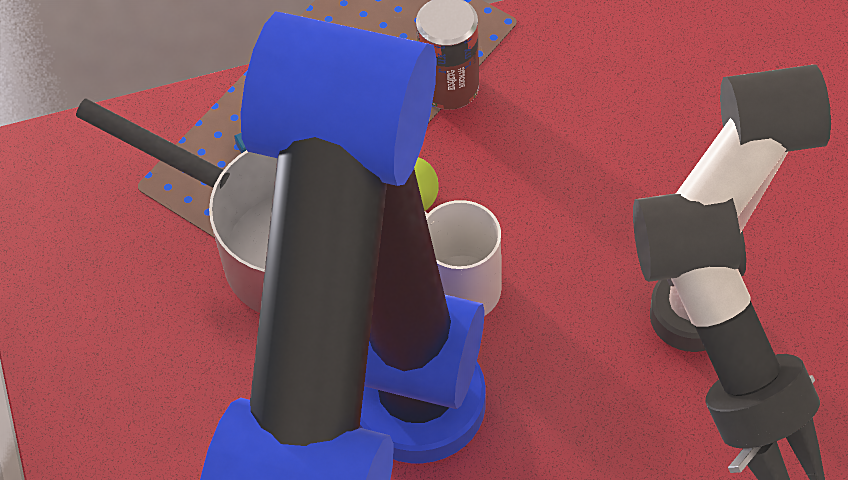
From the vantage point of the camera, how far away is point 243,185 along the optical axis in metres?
2.106

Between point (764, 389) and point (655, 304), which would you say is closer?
point (764, 389)

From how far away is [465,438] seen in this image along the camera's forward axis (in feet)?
6.465

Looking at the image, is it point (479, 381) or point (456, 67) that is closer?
point (479, 381)

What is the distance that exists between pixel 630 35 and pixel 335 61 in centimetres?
94.8

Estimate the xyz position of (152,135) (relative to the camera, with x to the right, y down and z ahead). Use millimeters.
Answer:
(-281, -108, 2071)

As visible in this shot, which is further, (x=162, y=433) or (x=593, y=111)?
(x=593, y=111)

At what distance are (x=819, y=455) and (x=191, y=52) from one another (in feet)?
4.478

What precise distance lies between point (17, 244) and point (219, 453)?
0.834m

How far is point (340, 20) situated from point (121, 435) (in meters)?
0.567

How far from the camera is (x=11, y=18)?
2.603m

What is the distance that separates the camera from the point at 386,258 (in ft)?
5.245

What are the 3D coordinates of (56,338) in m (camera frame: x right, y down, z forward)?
(-0.381, 0.102, 2.072)

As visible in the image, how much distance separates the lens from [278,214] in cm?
139.2

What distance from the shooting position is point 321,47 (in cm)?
137.5

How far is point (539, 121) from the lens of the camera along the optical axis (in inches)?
86.68

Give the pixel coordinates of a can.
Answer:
[451, 50]

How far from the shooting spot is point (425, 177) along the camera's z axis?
2100 mm
